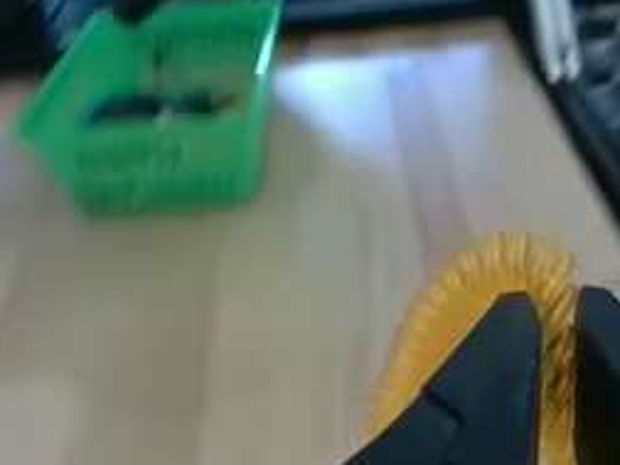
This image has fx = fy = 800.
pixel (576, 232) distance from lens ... 36.8 centimetres
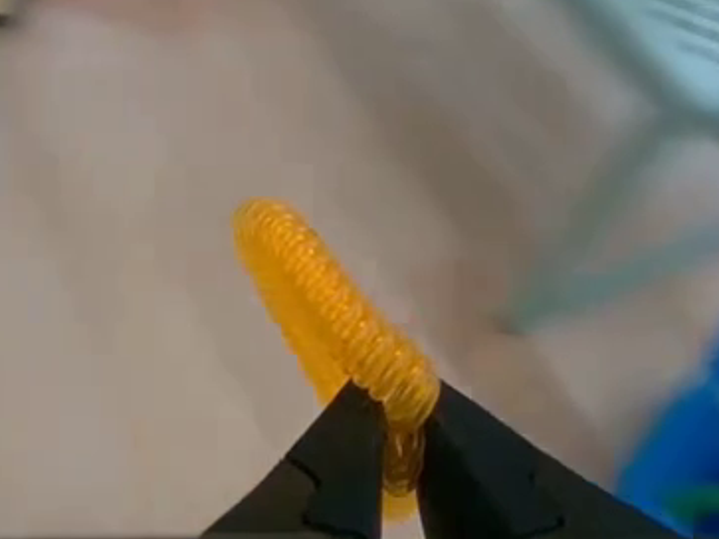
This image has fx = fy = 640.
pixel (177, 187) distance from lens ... 32.6 centimetres
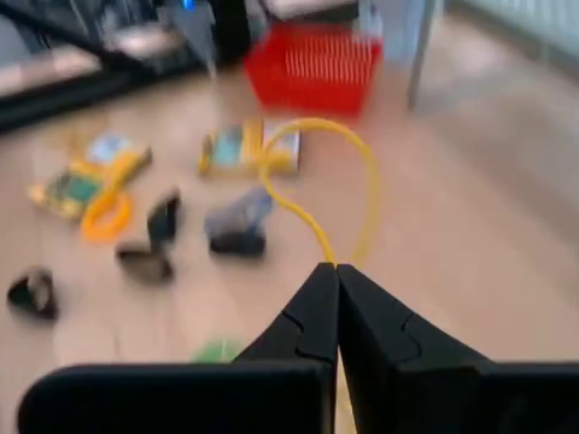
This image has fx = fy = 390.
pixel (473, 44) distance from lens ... 56.8 centimetres
